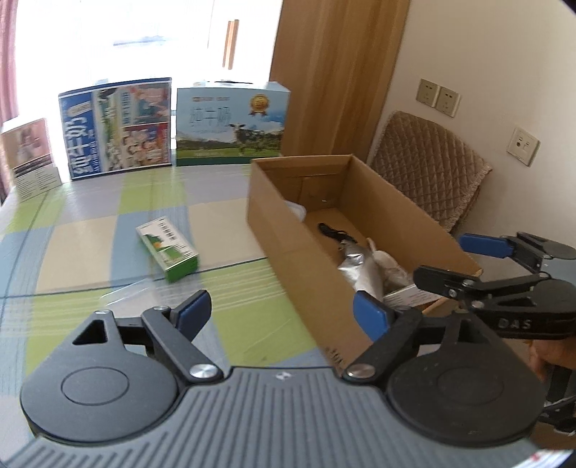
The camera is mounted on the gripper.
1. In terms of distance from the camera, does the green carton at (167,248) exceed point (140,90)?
No.
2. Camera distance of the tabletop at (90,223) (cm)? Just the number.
41.9
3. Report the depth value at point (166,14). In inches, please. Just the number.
37.0
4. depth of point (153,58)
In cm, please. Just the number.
106.9
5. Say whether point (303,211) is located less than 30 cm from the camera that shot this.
No.
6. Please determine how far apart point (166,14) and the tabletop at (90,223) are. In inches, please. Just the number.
48.4
